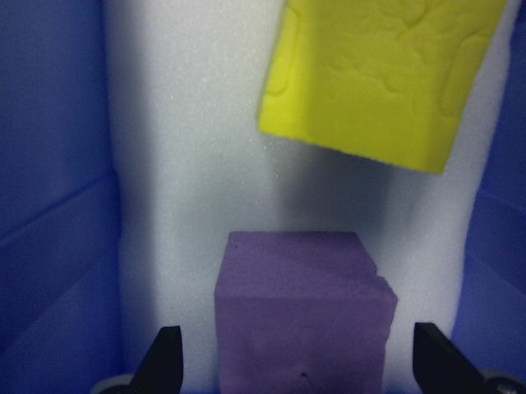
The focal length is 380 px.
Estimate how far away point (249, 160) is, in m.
0.18
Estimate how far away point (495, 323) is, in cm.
16.6
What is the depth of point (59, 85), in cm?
13.3
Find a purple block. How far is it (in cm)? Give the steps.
Pixel: (303, 312)
Endpoints: (215, 313), (394, 313)
Span in the image = 394 - 215 = 179 px
Real span ≈ 6.2 cm
Depth = focal length * real span / span in the image = 380 * 6.2 / 179 = 13.2 cm
